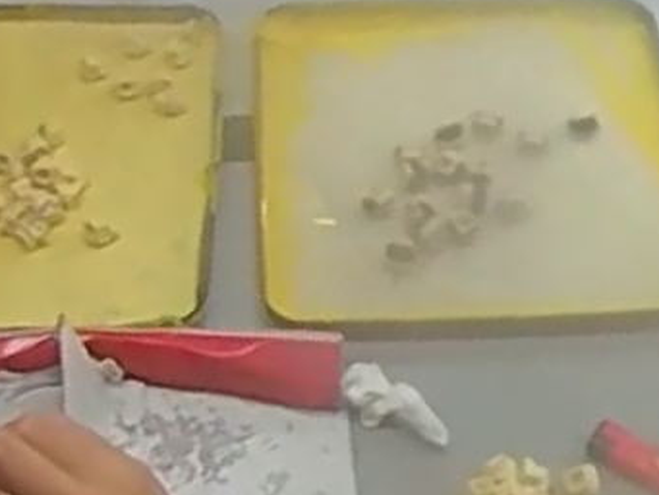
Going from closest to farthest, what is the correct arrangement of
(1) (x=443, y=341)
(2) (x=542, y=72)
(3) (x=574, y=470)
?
(3) (x=574, y=470) < (1) (x=443, y=341) < (2) (x=542, y=72)

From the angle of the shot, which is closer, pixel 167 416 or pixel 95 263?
pixel 167 416

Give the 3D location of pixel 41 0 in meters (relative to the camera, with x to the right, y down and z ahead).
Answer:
(-0.175, -0.150, 0.788)

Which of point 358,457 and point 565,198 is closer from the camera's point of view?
point 358,457

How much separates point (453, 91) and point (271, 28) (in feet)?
0.391

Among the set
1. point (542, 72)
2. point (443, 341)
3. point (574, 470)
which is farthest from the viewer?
point (542, 72)

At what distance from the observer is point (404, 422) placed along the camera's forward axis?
0.594 metres

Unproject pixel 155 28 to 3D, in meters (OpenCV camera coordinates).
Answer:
(-0.102, -0.128, 0.758)

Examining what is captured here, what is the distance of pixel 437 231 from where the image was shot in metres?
0.675

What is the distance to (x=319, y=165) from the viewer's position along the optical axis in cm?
70.1

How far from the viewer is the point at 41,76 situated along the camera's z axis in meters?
0.731

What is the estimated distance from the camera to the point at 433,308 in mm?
645

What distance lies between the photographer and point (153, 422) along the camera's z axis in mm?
595

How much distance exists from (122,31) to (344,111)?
0.143m

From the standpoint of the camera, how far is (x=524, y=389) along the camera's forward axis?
622mm

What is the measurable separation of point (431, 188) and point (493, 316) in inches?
3.29

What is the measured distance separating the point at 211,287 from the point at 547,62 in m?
0.246

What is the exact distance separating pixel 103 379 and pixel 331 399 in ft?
0.343

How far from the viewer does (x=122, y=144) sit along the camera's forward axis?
0.706 metres

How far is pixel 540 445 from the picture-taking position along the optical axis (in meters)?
0.607

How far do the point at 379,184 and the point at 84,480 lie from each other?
283 mm

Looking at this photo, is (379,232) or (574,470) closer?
(574,470)

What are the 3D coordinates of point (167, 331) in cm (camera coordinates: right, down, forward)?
(-7.5, 3.9, 60.1)
